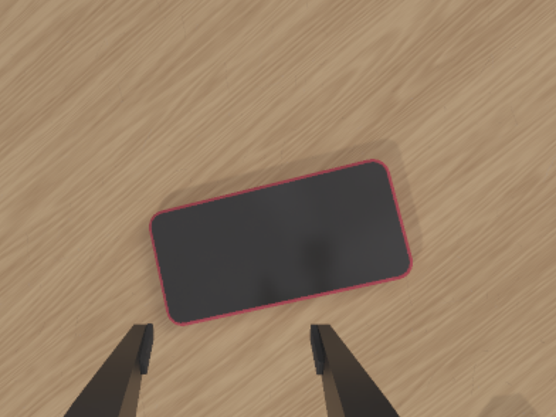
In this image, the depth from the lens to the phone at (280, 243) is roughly 33 cm.
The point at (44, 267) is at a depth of 35 cm.
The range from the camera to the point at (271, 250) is 33 cm.
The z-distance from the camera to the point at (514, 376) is 32 cm.
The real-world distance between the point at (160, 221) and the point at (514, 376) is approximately 22 cm.
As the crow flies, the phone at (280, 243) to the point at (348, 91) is 10 cm.
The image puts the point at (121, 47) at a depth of 36 cm.
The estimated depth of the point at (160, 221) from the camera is 34 cm.
